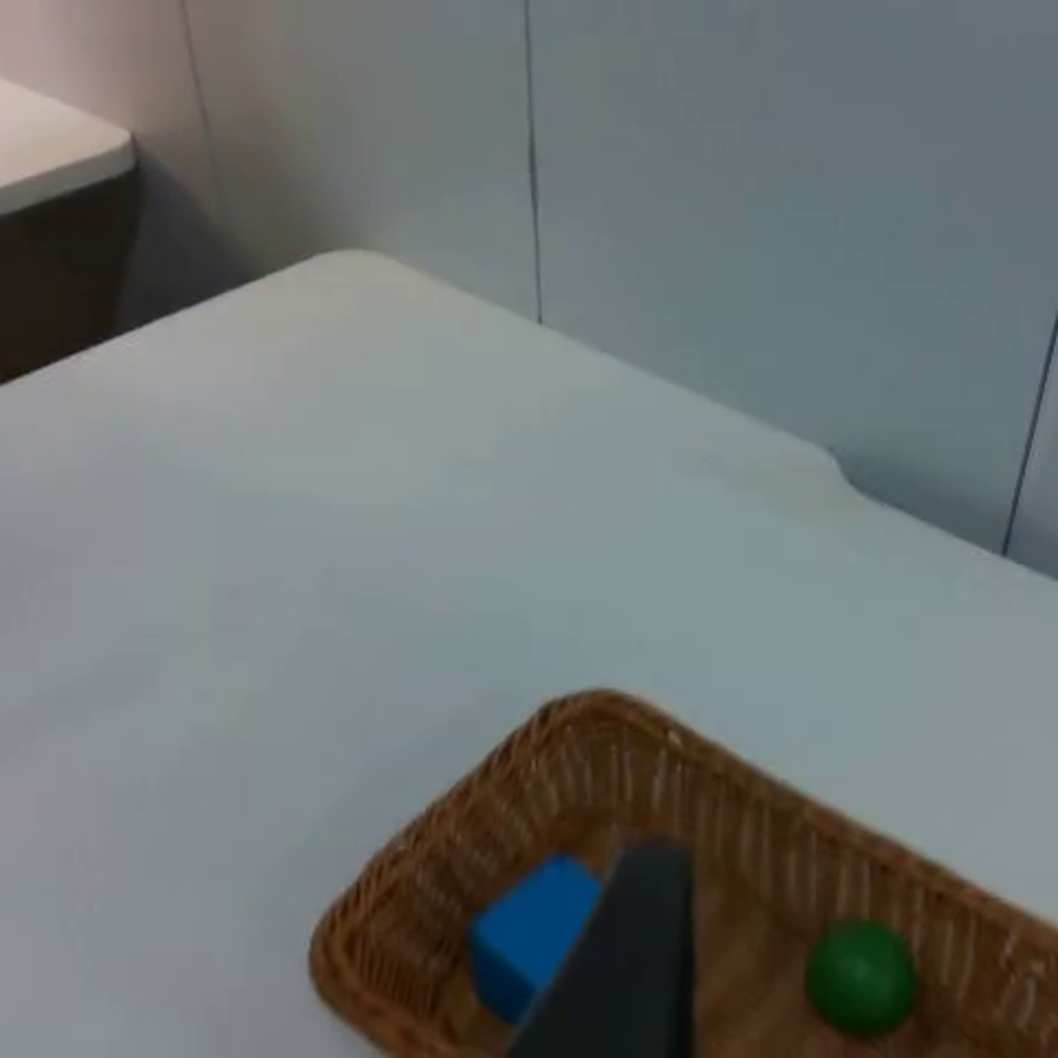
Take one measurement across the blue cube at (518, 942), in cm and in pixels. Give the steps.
True span ≈ 6.5 cm
Opposite edges: (478, 995), (579, 864)
Apparent span = √((579 - 478)² + (995 - 864)²) = 165 px
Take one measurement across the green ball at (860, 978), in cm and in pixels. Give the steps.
True span ≈ 4.3 cm
Opposite edges: (807, 978), (915, 978)
Apparent span = 915 - 807 = 108 px
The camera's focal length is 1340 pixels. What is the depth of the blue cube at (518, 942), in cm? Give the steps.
Depth = focal length · true span / apparent span = 1340 · 6.5 / 165 = 52.8 cm
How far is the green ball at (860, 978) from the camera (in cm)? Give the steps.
Depth = focal length · true span / apparent span = 1340 · 4.3 / 108 = 53.4 cm
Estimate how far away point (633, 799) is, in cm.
62.2
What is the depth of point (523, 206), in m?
0.98
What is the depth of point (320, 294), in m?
1.07
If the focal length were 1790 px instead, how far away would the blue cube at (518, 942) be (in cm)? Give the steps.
Depth = focal length · true span / apparent span = 1790 · 6.5 / 165 = 70.5 cm
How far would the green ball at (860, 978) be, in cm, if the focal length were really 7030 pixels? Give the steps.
Depth = focal length · true span / apparent span = 7030 · 4.3 / 108 = 279.9 cm
